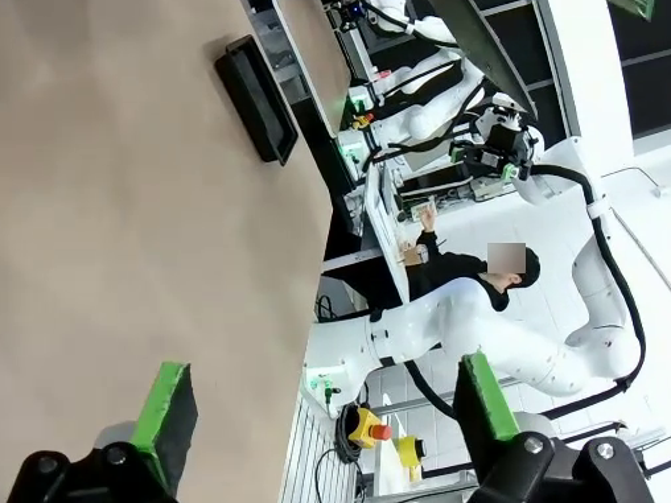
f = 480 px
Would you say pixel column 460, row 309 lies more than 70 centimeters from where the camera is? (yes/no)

yes

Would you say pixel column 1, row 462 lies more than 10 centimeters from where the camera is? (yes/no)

yes

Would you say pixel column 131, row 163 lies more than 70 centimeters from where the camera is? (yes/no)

no

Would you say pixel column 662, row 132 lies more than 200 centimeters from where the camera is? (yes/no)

yes

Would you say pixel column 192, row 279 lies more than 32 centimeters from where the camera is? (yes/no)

yes

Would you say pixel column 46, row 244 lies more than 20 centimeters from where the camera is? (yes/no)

yes

